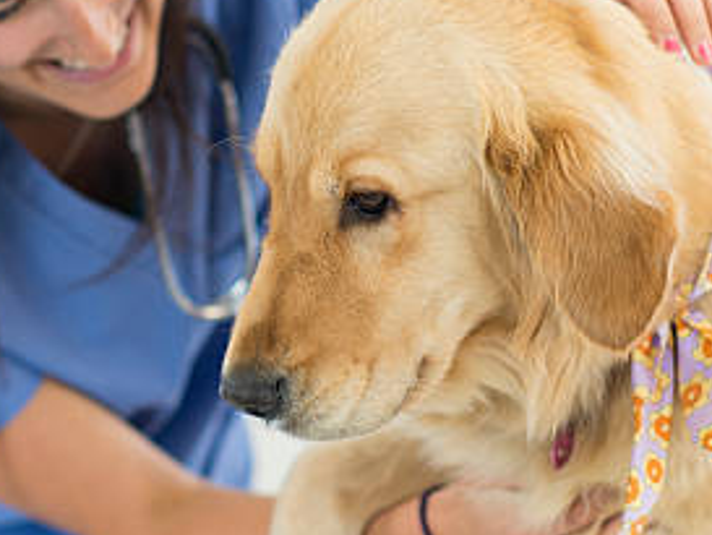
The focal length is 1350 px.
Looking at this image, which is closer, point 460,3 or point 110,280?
point 460,3

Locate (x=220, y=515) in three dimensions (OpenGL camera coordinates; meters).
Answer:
(-0.13, -0.23, -1.25)

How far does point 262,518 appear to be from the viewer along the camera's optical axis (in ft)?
4.06

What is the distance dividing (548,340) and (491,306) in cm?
4

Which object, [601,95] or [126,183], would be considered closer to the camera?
[601,95]

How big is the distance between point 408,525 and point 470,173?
352 millimetres

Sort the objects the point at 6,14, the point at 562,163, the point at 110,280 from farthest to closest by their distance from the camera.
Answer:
the point at 110,280
the point at 6,14
the point at 562,163

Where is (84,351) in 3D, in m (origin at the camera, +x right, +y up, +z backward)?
(-0.28, -0.09, -1.39)

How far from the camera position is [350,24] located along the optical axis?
0.87m

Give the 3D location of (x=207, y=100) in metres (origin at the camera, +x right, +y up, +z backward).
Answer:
(-0.16, 0.18, -1.40)

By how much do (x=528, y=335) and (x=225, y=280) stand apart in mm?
577

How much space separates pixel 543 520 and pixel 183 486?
0.42 metres

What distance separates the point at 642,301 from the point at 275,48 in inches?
26.8

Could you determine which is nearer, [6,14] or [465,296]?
[465,296]

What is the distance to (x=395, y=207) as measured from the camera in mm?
885

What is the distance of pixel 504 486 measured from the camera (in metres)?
1.03

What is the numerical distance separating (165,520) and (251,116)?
422mm

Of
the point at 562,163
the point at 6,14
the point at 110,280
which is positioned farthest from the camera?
the point at 110,280

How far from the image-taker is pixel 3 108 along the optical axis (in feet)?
4.63

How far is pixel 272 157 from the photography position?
916mm

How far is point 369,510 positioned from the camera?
1.13 metres

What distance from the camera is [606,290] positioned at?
0.82 m

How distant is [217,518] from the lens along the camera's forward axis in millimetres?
1254
